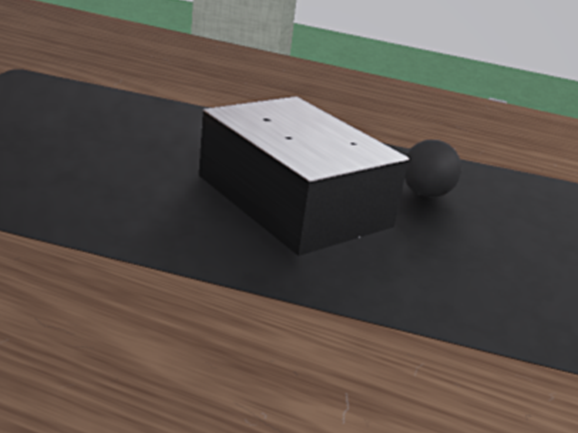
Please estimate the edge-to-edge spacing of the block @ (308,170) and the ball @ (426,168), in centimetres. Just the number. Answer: 3.8
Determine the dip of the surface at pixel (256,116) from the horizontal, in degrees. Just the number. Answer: 1
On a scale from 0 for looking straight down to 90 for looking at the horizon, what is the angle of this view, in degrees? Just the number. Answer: 61
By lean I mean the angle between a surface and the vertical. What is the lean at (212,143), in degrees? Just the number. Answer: 0
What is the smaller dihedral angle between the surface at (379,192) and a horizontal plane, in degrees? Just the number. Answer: 90
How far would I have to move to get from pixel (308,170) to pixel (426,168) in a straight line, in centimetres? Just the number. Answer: 11.7
